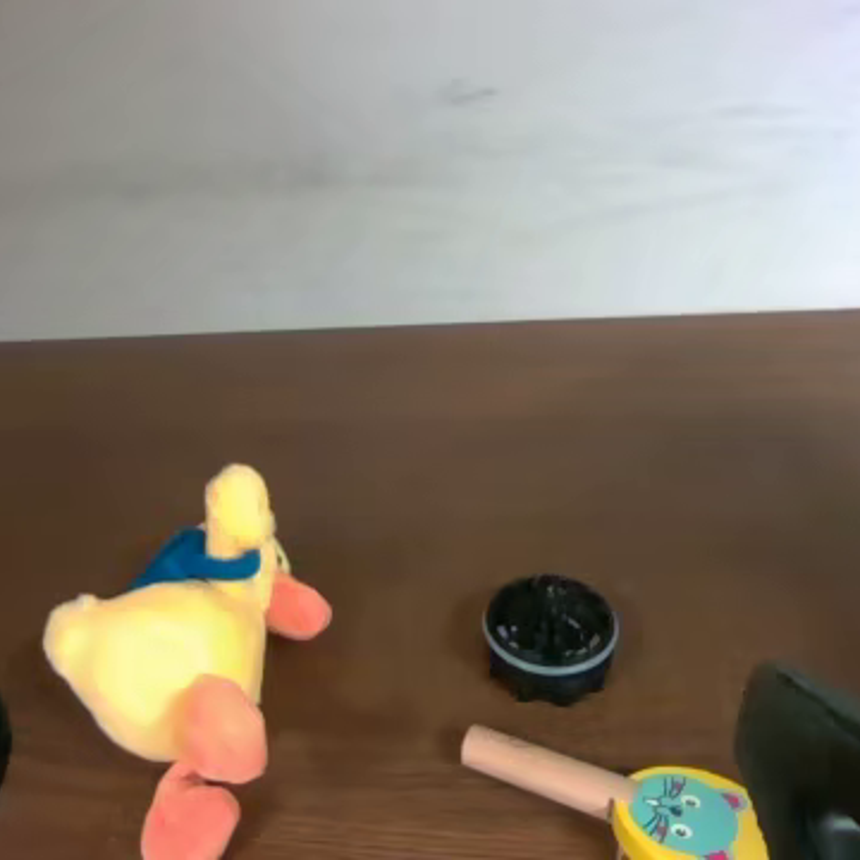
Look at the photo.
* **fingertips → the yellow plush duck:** 19 cm
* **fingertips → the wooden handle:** 19 cm
